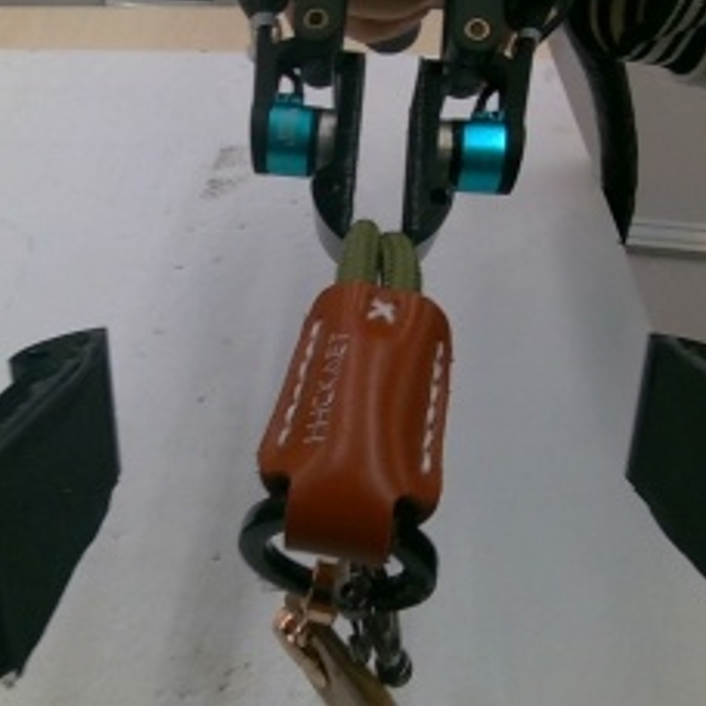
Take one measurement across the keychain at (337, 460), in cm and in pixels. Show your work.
Actual span ≈ 2.3 cm
Opposite edges: (257, 455), (439, 467)
Span in the image = √((439 − 257)² + (467 − 455)²) = 182 px
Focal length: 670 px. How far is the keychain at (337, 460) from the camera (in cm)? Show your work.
Distance = focal length × actual span / span in the image = 670 × 2.3 / 182 = 8.5 cm
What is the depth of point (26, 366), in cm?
8.7
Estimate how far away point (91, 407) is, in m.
0.09
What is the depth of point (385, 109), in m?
0.44
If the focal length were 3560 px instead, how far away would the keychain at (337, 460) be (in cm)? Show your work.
Distance = focal length × actual span / span in the image = 3560 × 2.3 / 182 = 45.0 cm
